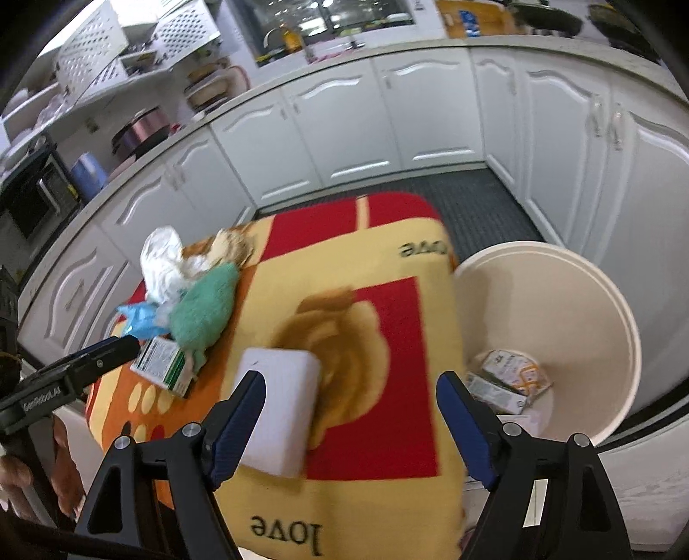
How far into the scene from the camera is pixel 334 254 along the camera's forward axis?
0.28 meters

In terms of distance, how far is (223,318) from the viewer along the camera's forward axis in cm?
24.9

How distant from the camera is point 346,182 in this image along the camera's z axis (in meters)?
1.38

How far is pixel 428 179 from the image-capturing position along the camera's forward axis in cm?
126.4

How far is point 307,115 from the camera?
1.06m

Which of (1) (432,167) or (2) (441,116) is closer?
(2) (441,116)

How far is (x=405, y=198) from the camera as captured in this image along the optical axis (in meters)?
0.31

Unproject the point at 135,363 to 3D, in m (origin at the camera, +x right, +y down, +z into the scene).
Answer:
(-0.251, 0.068, 0.238)

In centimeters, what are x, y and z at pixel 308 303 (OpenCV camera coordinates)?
(-3.6, -0.3, 24.5)

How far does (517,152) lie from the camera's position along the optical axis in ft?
2.46

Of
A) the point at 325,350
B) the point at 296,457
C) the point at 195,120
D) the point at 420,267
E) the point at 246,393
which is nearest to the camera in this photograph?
the point at 246,393

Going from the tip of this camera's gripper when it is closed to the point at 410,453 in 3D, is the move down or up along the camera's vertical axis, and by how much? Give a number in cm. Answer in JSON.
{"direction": "down", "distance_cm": 5.4}

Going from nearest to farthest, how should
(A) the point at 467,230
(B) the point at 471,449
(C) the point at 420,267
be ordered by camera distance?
(B) the point at 471,449, (C) the point at 420,267, (A) the point at 467,230

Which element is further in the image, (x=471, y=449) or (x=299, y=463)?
(x=299, y=463)

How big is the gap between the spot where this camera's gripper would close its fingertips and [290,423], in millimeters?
55

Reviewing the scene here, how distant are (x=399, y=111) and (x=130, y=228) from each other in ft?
4.16

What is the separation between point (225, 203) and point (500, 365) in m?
1.41

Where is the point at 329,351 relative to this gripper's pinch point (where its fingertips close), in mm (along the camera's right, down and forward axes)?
(-15, -1, 78)

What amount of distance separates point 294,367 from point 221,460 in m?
0.11

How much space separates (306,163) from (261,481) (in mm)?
1460

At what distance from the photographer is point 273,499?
14.4 centimetres

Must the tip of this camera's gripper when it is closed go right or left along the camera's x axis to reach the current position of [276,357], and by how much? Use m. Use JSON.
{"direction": "left", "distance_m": 0.050}

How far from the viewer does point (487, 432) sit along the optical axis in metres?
0.07

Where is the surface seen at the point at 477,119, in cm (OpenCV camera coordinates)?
(65.8, -94.2, 97.2)

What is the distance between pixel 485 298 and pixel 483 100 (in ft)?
3.78

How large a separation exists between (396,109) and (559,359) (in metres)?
1.24
